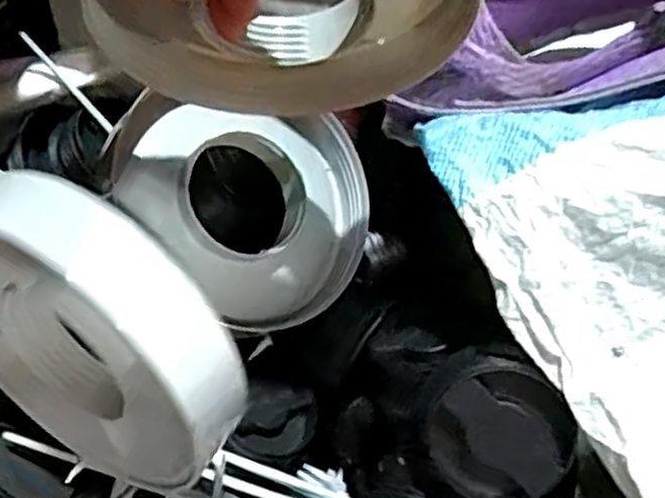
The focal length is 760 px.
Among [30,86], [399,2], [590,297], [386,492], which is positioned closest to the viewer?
[399,2]

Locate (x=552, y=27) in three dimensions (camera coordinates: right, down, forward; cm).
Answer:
(13.4, -13.5, 46.1)

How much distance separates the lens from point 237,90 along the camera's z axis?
378 mm

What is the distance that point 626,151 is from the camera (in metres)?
0.335

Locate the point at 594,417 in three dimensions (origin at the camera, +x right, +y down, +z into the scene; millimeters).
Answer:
(119, 76, 349)

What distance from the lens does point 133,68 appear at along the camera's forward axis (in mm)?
339

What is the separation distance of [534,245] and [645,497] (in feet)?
0.388

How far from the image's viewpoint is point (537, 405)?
1.188 feet

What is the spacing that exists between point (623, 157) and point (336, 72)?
139 millimetres

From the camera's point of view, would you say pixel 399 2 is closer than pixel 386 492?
Yes

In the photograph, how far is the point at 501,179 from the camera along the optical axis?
0.357 m

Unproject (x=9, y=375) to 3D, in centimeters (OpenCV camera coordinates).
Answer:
(-16.0, 6.3, 37.3)

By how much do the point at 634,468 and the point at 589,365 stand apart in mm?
47

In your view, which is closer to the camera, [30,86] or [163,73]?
[163,73]

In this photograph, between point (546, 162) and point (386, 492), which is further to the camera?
point (386, 492)

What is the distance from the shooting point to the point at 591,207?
339 mm

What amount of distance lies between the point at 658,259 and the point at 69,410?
28.4 cm

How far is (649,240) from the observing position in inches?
13.36

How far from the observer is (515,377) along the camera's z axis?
0.361 meters

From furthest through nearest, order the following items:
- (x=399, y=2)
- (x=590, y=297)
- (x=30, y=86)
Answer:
(x=30, y=86), (x=590, y=297), (x=399, y=2)

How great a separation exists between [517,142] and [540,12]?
0.417 ft

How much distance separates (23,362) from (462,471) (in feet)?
0.713

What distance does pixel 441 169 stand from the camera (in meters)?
0.370
